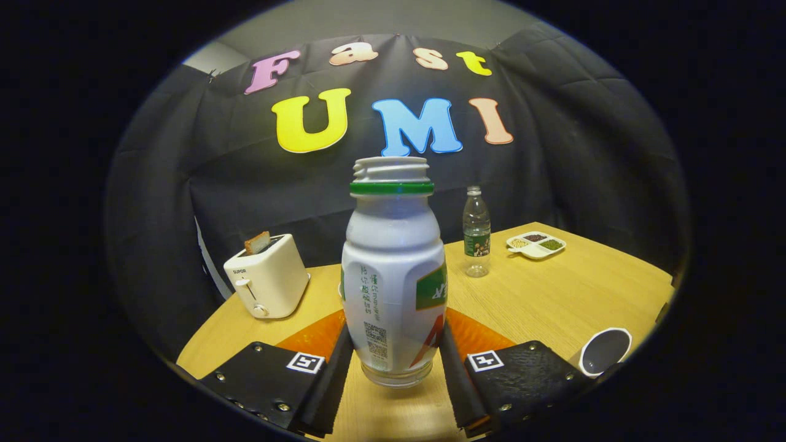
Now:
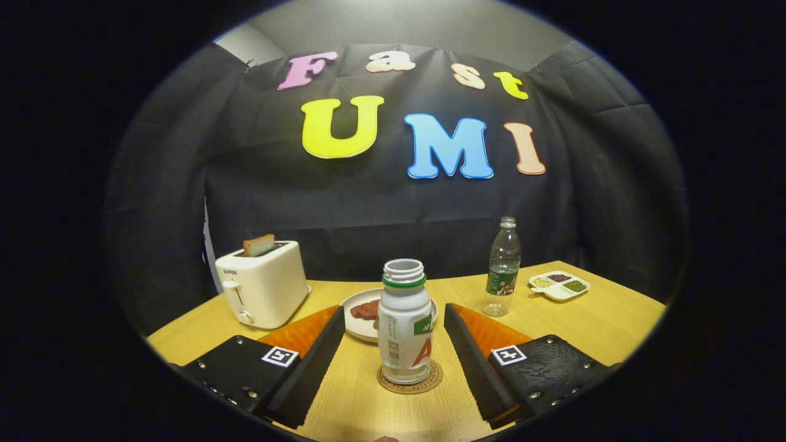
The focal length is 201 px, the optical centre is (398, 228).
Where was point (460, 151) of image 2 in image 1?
[429, 129]
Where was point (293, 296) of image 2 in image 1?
[297, 284]
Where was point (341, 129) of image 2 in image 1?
[313, 123]
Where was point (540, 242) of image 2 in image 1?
[515, 206]
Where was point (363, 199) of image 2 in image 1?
[343, 185]
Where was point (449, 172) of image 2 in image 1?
[420, 149]
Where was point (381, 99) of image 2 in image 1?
[347, 91]
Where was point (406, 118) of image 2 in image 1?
[374, 105]
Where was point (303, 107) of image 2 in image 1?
[273, 107]
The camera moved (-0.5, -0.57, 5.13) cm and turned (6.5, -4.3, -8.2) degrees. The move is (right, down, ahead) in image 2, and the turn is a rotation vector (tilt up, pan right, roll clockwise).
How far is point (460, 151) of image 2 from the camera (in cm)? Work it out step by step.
Same point in image 1: (429, 129)
Lens distortion: too large to triangulate
Estimated depth ≈ 67.4 cm
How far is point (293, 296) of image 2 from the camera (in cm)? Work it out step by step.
Same point in image 1: (297, 284)
Lens distortion: too large to triangulate
Estimated depth ≈ 36.4 cm
